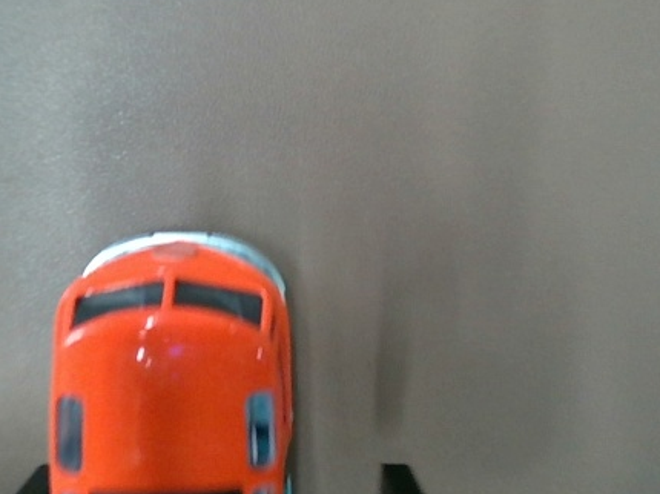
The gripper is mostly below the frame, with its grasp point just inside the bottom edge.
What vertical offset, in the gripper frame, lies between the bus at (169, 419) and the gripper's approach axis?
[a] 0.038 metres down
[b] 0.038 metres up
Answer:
b
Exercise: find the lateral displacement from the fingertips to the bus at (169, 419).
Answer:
0.006 metres to the left
